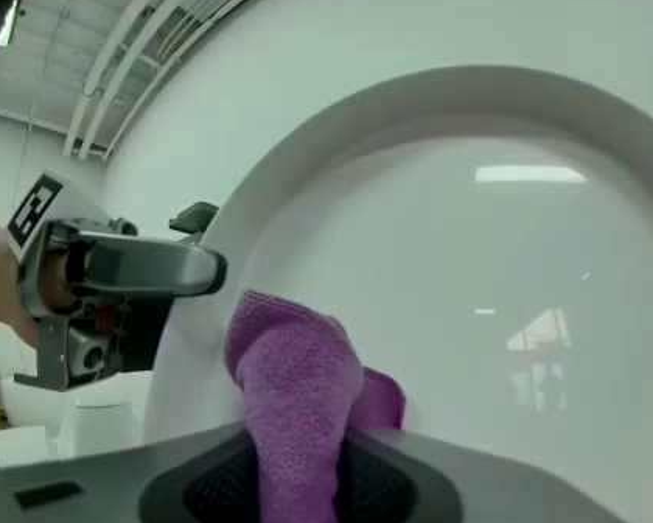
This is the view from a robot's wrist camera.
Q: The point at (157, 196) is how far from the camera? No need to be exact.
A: 84 cm
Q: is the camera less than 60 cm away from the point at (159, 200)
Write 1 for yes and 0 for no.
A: 0
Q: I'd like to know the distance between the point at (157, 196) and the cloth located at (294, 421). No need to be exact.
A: 109 cm
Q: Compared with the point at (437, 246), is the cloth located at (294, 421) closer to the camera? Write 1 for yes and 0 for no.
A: 1
